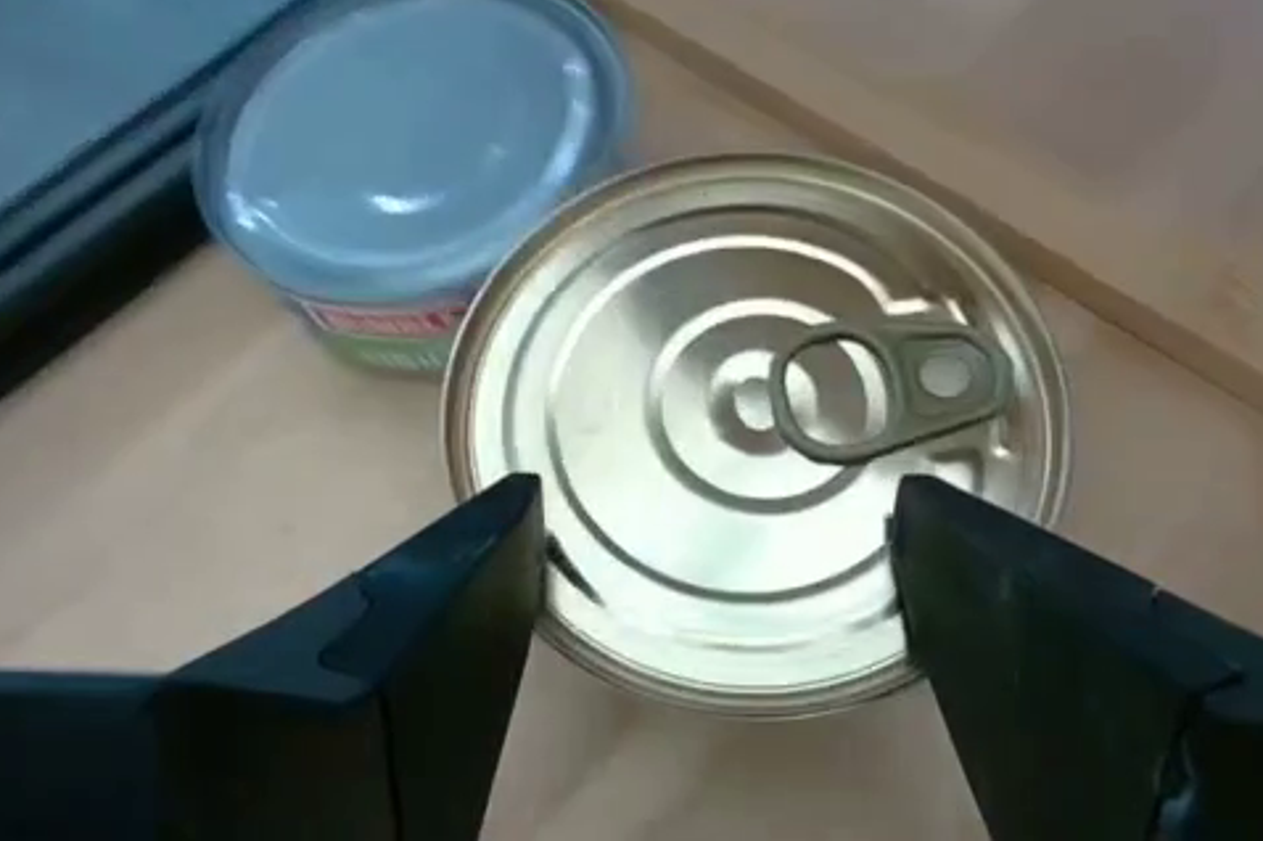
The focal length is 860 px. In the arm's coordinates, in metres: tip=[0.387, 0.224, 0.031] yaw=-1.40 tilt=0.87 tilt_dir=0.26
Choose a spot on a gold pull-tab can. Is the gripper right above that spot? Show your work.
Gold pull-tab can: pixel (757, 445)
Going straight down, the gripper lands at: (704, 523)
Gap right in the picture ~ 0.008 m
Gap up in the picture ~ 0.010 m
Picture right, in the arm's axes = (cos(yaw), sin(yaw)) = (cos(-1.40), sin(-1.40)) = (0.170, -0.985)
Picture up, in the arm's axes = (-sin(yaw), cos(yaw)) = (0.985, 0.170)
Move = gap right * picture right + gap up * picture up = 0.008 * (0.170, -0.985) + 0.010 * (0.985, 0.170) = (0.011, -0.006) m
New position = tip + move = (0.387, 0.224) + (0.011, -0.006) = (0.398, 0.218) m
Distance to move = sqrt(0.011**2 + (-0.006)**2) = 0.013 m
Lined up (within 0.02 m)? 0.013 < 0.02, so yes
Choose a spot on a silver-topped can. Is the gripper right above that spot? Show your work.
Silver-topped can: pixel (421, 141)
Going straight down, the gripper lands at: (704, 523)
Gap right in the picture ~ -0.049 m
Gap up in the picture ~ 0.080 m
Picture right, in the arm's axes = (cos(yaw), sin(yaw)) = (cos(-1.40), sin(-1.40)) = (0.170, -0.985)
Picture up, in the arm's axes = (-sin(yaw), cos(yaw)) = (0.985, 0.170)
Move = gap right * picture right + gap up * picture up = -0.049 * (0.170, -0.985) + 0.080 * (0.985, 0.170) = (0.070, 0.062) m
New position = tip + move = (0.387, 0.224) + (0.070, 0.062) = (0.457, 0.286) m
Distance to move = sqrt(0.070**2 + 0.062**2) = 0.094 m
Lined up (within 0.02 m)? 0.094 >= 0.02, so no
